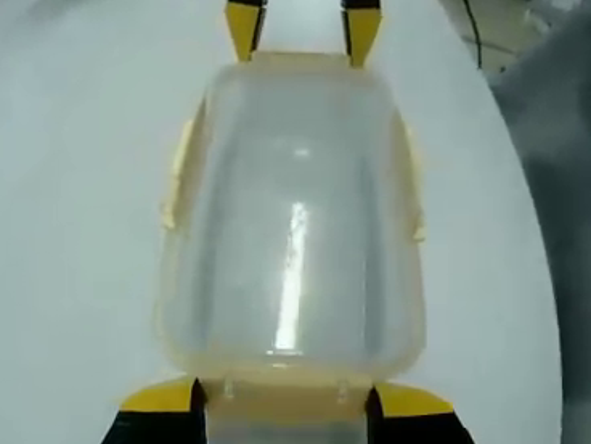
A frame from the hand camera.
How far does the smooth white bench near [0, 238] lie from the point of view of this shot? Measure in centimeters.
20.6 centimeters
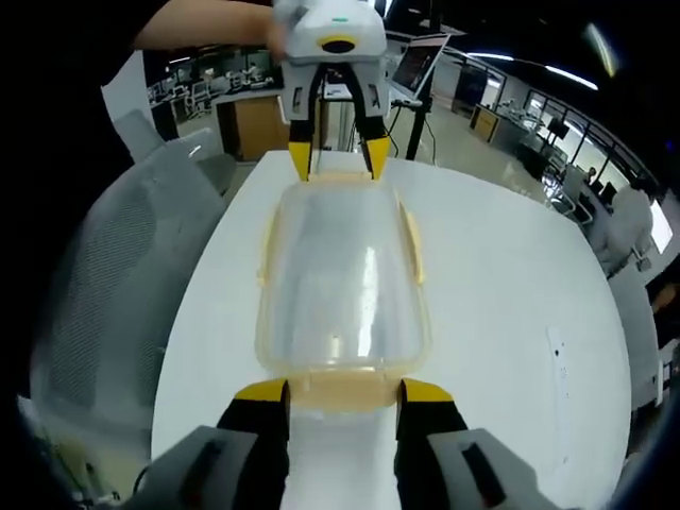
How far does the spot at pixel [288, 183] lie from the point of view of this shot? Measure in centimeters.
40.9 centimeters
